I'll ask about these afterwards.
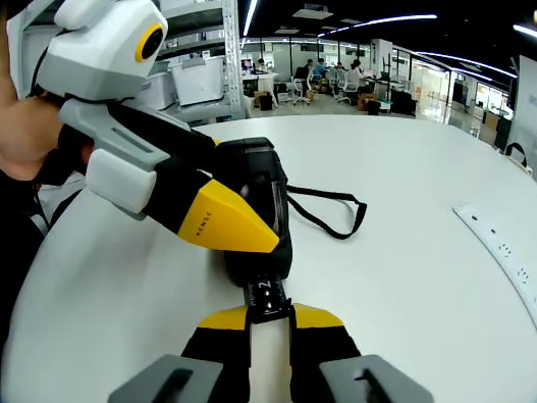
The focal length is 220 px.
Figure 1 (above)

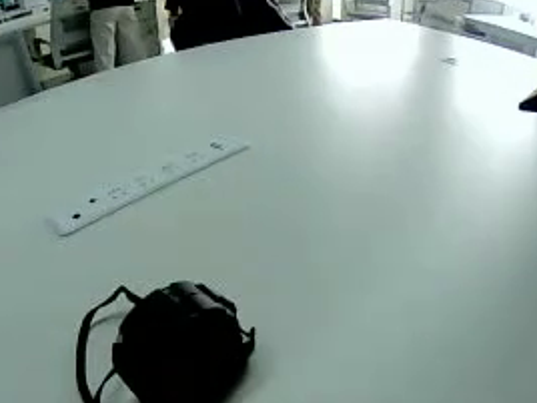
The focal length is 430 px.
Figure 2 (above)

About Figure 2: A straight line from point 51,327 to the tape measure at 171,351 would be 6.4 inches long.
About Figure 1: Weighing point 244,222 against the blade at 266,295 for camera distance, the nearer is point 244,222.
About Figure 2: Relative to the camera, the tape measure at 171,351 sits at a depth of 9.2 inches.
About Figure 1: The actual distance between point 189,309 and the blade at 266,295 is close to 2.3 inches.
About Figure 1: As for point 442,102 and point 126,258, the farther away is point 442,102.
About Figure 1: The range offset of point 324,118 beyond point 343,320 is 15.7 inches.
